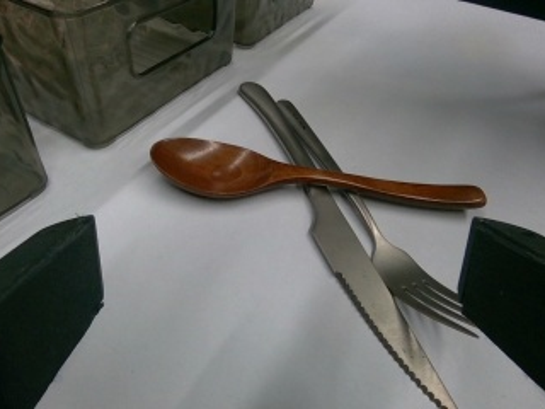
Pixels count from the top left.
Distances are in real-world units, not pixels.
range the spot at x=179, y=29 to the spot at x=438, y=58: 24.3 cm
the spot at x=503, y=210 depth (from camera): 22.7 cm
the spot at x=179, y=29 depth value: 32.3 cm
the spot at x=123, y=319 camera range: 14.7 cm
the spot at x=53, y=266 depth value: 6.5 cm
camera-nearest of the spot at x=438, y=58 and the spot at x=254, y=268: the spot at x=254, y=268
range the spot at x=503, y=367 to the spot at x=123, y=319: 15.9 cm
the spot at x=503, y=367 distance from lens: 16.0 cm
